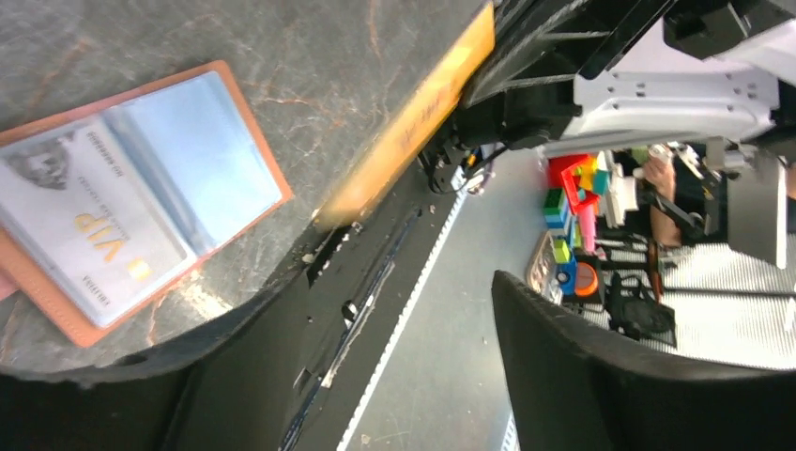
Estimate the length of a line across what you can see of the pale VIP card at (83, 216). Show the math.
Physical size ≈ 9.4 cm
Edges: (30, 138), (141, 301)
Size in the image = √((141 - 30)² + (301 - 138)²) = 197 px
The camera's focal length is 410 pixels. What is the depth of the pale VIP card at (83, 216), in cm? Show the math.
Distance from the camera = focal length × physical size / size in the image = 410 × 9.4 / 197 = 19.6 cm
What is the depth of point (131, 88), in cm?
22.8
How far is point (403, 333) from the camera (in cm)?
42.2
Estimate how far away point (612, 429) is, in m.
0.06
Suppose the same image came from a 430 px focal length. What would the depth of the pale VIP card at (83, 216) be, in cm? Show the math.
Distance from the camera = focal length × physical size / size in the image = 430 × 9.4 / 197 = 20.5 cm
